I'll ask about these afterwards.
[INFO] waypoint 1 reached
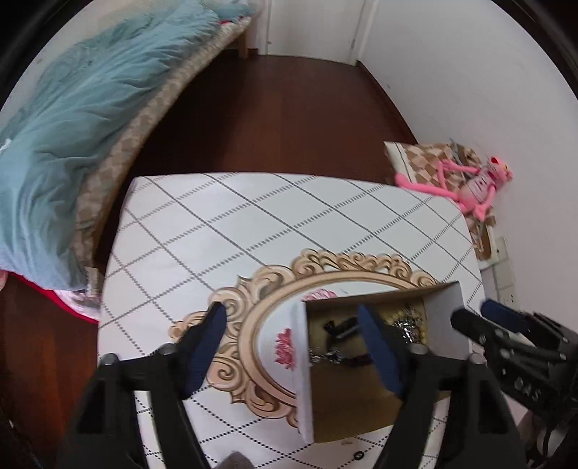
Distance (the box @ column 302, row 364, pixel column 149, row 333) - 7.0 in
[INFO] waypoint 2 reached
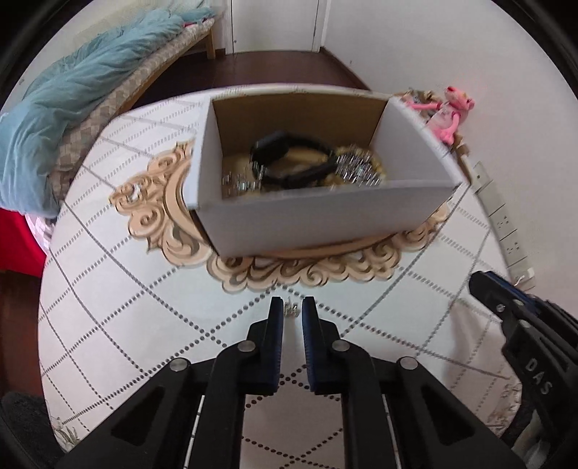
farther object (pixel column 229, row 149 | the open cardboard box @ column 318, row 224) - pixel column 229, row 149
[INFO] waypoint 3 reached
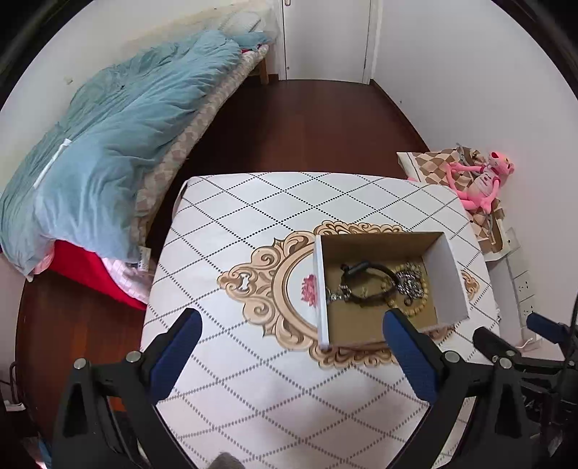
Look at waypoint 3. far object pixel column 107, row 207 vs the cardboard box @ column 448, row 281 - pixel column 107, row 207
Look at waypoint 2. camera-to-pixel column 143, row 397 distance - 1.7 in
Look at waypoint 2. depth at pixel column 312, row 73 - 50.5 in
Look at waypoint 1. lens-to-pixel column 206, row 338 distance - 3.3 in
